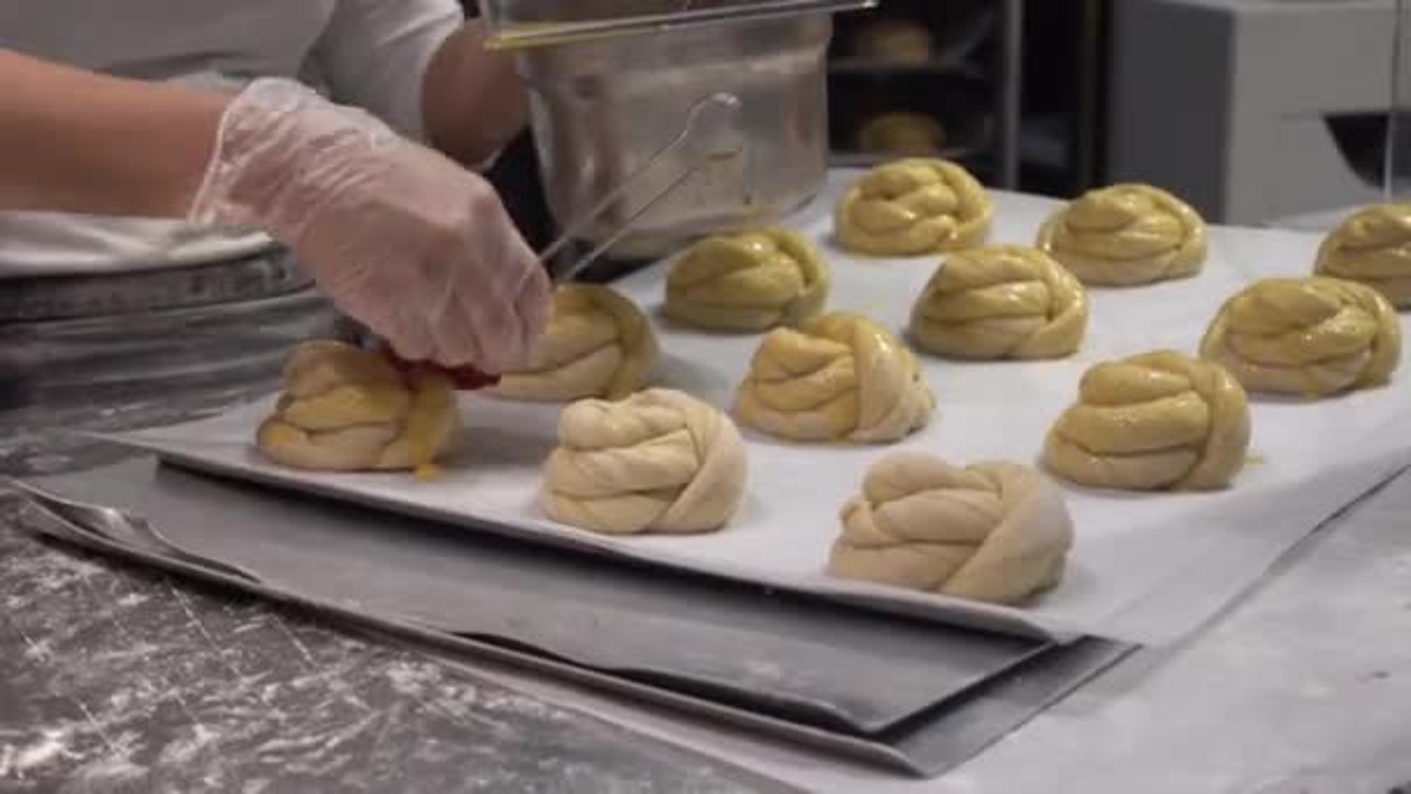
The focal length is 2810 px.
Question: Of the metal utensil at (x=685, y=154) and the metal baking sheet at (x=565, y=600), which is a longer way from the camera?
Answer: the metal utensil

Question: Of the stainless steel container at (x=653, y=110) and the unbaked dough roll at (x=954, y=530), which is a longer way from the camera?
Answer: the stainless steel container

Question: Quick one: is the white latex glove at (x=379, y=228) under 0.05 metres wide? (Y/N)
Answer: N

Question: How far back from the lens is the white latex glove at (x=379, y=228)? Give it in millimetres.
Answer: 1251 millimetres

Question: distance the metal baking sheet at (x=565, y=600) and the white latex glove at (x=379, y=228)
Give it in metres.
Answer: 0.200 metres

